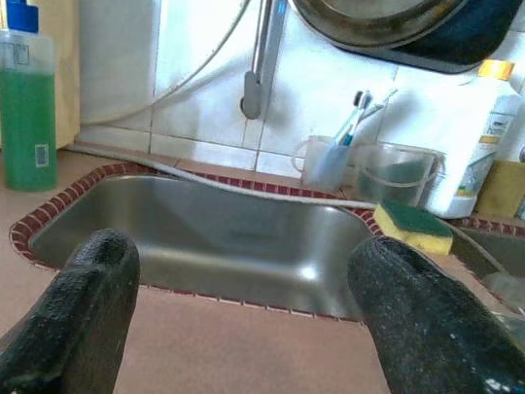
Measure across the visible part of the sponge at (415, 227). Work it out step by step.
Actual size ≈ 10.4 cm
Edge pixels: (376, 209), (452, 244)
Size in the image = √((452 - 376)² + (244 - 209)²) = 84 px
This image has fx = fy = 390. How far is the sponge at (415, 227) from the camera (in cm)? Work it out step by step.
Depth = focal length × actual size / size in the image = 390 × 10.4 / 84 = 48.3 cm
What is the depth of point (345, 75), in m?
0.613
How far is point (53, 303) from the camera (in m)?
0.069
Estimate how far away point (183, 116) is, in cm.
65.8
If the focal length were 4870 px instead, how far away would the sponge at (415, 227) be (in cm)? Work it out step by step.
Depth = focal length × actual size / size in the image = 4870 × 10.4 / 84 = 603.0 cm
